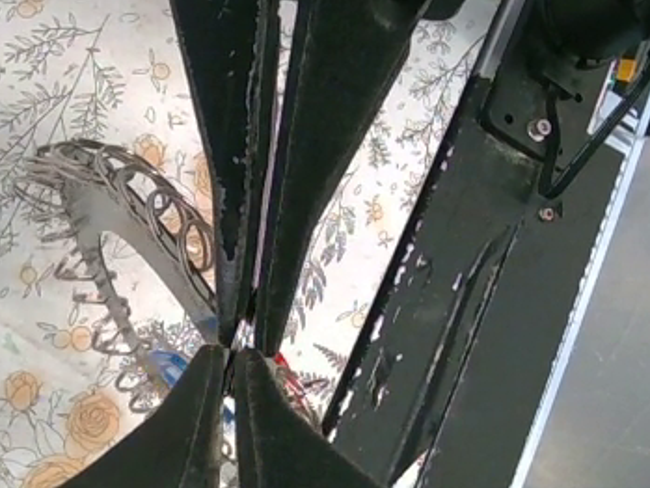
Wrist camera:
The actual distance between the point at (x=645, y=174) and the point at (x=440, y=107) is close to 159mm.
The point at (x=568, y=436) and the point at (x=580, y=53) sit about 242mm from each other.
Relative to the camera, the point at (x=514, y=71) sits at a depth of 473mm.
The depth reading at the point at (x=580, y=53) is 481mm.
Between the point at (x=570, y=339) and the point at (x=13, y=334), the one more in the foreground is the point at (x=13, y=334).
